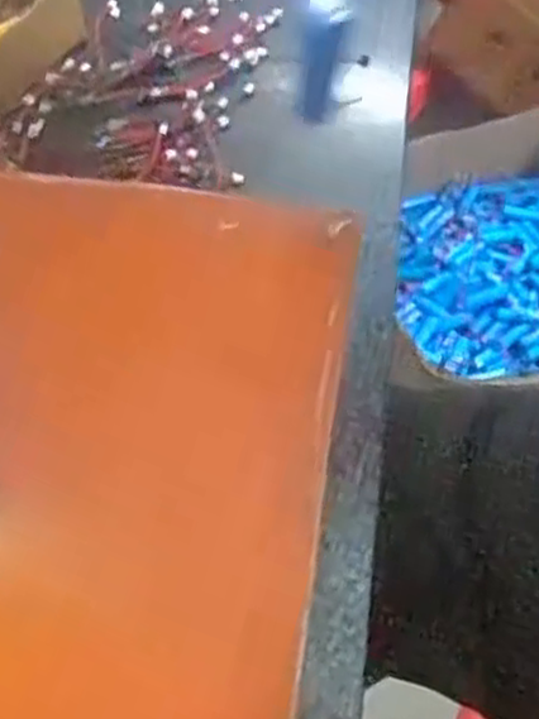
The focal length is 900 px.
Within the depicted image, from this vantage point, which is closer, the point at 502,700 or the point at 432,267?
the point at 502,700

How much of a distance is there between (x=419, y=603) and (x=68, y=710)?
0.284 m

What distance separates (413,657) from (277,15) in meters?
0.353

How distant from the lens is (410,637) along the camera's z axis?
494 millimetres

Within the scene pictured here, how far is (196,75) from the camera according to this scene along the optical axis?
0.465m

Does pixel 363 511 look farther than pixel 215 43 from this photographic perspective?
No

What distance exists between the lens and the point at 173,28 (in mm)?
488

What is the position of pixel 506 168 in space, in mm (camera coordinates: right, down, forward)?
(283, -229, 1065)

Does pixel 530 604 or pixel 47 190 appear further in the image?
pixel 530 604

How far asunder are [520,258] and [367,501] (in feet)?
2.326

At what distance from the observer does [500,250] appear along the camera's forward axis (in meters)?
1.003

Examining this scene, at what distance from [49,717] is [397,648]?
0.289m

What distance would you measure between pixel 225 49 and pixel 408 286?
1.812 ft

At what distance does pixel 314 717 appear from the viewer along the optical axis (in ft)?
1.063

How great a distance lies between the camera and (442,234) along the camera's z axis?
3.333 feet

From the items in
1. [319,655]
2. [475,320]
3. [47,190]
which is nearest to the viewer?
[47,190]

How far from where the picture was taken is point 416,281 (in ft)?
3.255

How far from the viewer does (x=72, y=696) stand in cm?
24.7

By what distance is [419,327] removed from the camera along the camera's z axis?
0.961 meters

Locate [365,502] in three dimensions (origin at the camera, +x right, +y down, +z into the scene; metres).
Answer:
(0.037, 0.055, 0.356)

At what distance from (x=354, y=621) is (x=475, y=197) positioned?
0.790 m

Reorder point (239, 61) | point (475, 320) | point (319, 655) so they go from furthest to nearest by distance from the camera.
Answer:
point (475, 320), point (239, 61), point (319, 655)

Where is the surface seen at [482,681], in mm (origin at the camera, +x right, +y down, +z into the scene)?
(110, 165, 485)
